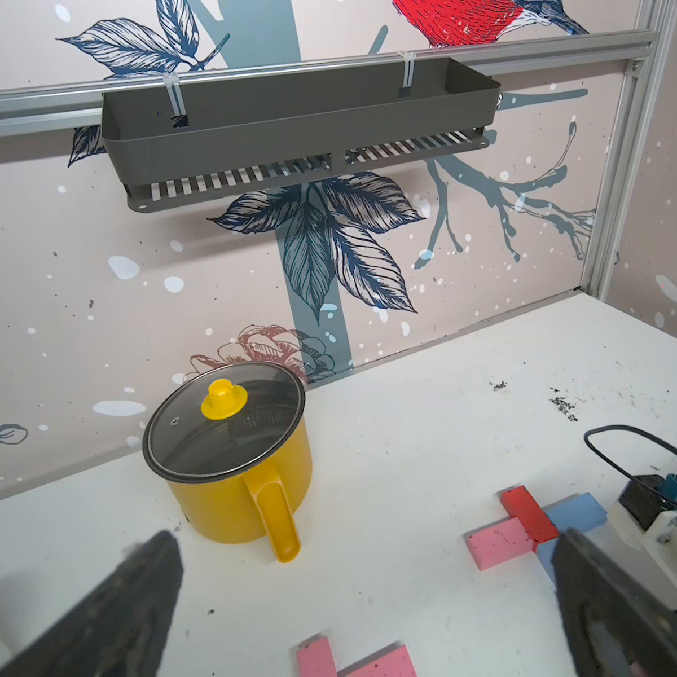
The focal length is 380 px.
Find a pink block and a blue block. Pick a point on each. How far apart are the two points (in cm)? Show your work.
Pink block: pixel (503, 541), depth: about 38.9 cm
Blue block: pixel (578, 513), depth: about 40.7 cm
Gap across the image: about 8.9 cm
Depth gap = 40.7 - 38.9 = 1.8 cm
Straight-line distance = sqrt(gap across the image^2 + depth gap^2) = sqrt(8.9^2 + 1.8^2) = 9.1 cm
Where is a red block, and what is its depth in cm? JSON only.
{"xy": [518, 501], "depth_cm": 42.4}
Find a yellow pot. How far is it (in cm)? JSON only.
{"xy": [225, 433], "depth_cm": 38.7}
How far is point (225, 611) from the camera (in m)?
0.373
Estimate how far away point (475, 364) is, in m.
0.645
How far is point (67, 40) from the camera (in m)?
0.388
